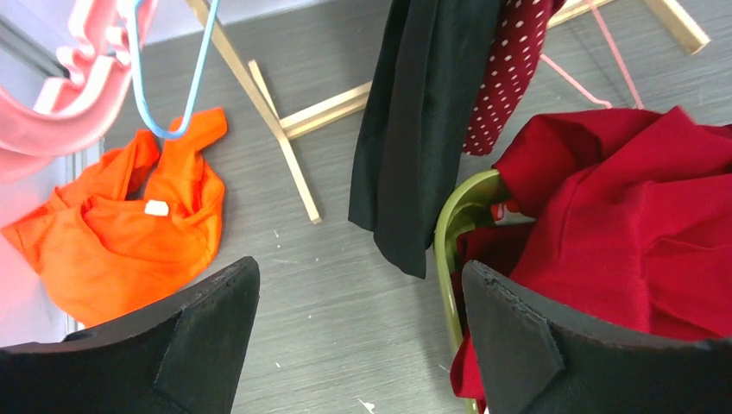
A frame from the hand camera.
Assuming grippers parked at each side edge of the image and the closer one picks things up, will the right gripper pick up the red cloth located at (616, 174)?
yes

For someone facing the lens head-on, which arm, right or left, could reach the red cloth located at (616, 174) without crossing their body?
left

